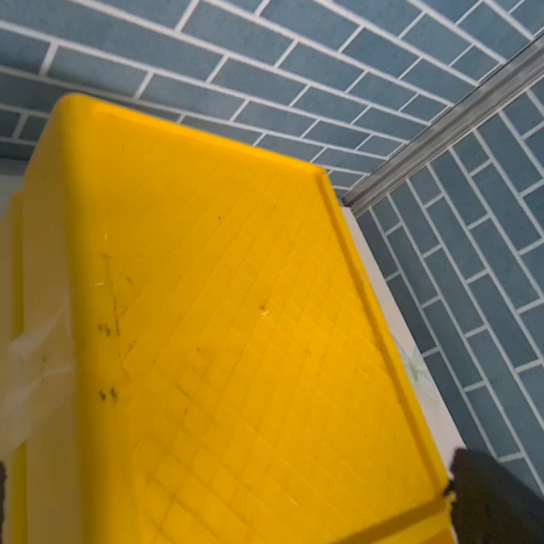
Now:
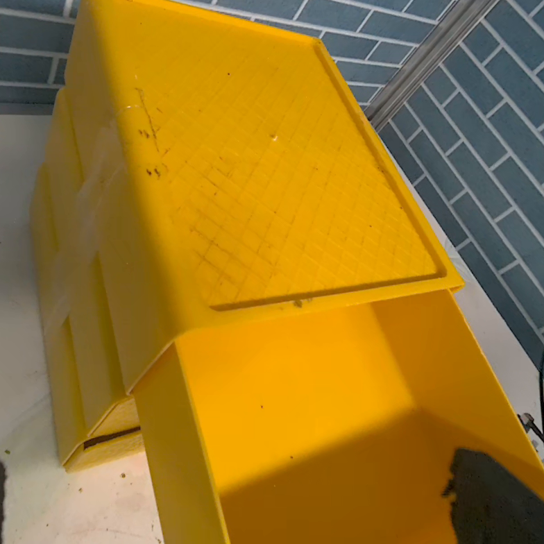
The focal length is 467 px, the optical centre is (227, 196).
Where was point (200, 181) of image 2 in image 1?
[168, 392]
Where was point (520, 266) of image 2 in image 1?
[485, 387]
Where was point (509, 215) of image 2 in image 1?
[480, 333]
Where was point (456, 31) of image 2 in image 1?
[447, 136]
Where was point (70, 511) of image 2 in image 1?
out of view
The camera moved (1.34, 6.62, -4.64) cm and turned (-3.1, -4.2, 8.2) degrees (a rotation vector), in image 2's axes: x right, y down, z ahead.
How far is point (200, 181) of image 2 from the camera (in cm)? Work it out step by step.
Match in image 1: (168, 392)
Lens distortion: small, but non-square pixels can throw off triangulation
Estimated depth ≈ 22.4 cm
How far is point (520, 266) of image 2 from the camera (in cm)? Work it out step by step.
Match in image 1: (485, 387)
Lens distortion: small, but non-square pixels can throw off triangulation
Estimated depth ≈ 70.6 cm
